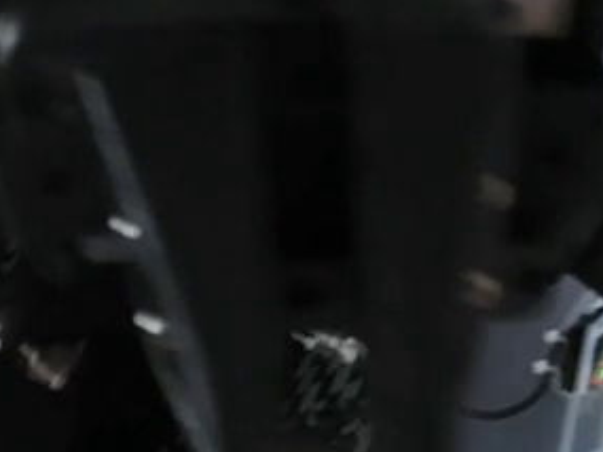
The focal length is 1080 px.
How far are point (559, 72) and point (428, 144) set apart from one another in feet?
0.145

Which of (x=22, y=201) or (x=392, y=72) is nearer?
(x=392, y=72)

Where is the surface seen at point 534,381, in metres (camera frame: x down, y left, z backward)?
(0.102, -0.152, -0.691)

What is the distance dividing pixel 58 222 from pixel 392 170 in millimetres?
67

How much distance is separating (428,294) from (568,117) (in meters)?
0.058

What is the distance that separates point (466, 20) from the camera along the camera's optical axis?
138mm

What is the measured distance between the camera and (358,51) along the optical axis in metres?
0.135

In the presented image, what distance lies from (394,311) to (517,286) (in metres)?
0.064

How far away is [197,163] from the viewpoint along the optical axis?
0.130m

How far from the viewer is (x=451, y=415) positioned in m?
0.120

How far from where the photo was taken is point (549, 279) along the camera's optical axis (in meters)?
0.184

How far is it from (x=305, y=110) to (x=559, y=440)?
0.521m

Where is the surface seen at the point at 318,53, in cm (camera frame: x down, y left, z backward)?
(-2.3, -0.2, -14.2)

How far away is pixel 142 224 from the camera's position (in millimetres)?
129

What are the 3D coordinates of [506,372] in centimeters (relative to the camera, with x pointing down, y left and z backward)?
(10.2, -14.2, -73.5)

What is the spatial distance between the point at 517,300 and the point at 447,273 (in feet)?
0.205

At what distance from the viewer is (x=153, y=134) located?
0.131 metres

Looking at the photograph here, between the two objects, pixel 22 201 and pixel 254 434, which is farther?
pixel 22 201

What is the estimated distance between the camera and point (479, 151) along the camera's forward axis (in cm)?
13.1

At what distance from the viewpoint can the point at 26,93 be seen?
147 millimetres
